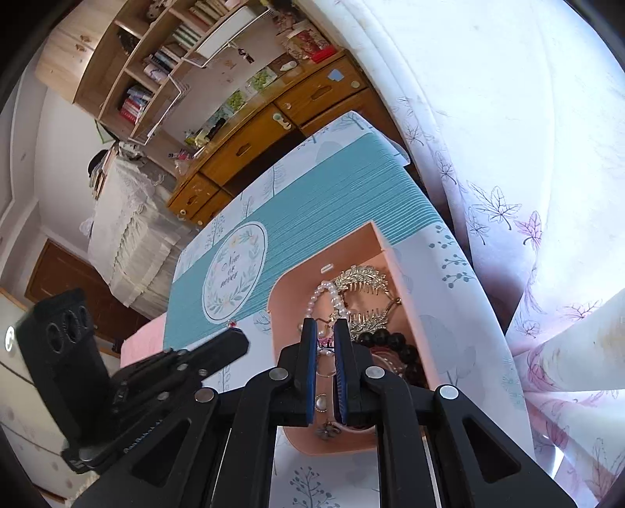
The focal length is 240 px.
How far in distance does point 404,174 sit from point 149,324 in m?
1.40

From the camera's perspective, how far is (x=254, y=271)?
377 millimetres

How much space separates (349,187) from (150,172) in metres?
1.45

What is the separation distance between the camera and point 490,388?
132 mm

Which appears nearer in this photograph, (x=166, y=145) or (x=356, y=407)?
(x=356, y=407)

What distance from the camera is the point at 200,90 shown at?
1.03 meters

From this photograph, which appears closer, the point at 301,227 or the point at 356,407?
the point at 356,407

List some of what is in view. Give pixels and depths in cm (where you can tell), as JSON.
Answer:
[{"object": "box", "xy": [332, 252], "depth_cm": 23.3}, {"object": "small silver ring earring", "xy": [324, 344]}]

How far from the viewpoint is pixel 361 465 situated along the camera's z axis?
159 millimetres

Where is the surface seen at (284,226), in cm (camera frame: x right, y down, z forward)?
(-6.1, -6.8, 37.9)

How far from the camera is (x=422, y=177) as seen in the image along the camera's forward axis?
0.73 meters

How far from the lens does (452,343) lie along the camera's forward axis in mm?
168

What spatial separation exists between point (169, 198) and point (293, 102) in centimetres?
87.0

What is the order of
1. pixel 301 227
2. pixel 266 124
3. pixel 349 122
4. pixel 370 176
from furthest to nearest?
pixel 266 124
pixel 349 122
pixel 301 227
pixel 370 176

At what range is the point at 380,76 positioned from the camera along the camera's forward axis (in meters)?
0.45

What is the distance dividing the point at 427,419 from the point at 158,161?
1.66 m

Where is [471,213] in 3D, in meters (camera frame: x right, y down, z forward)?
(0.283, -0.103, 0.383)

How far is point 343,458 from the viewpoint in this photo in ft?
0.56
